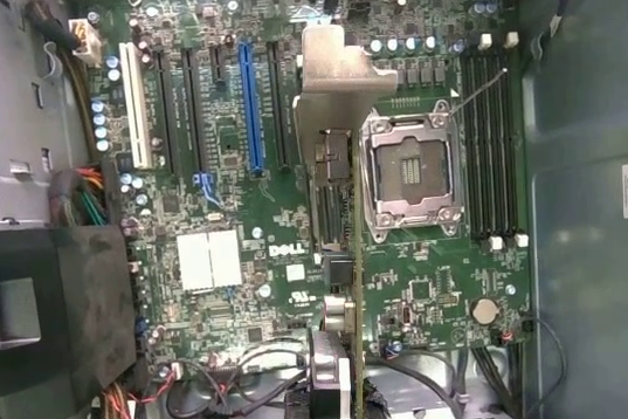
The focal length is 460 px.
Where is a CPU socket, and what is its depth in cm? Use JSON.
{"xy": [409, 150], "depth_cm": 34.8}
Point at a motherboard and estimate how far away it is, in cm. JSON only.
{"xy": [197, 80], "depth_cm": 33.5}
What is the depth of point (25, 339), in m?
0.219
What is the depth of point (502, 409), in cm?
39.1
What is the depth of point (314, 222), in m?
0.340
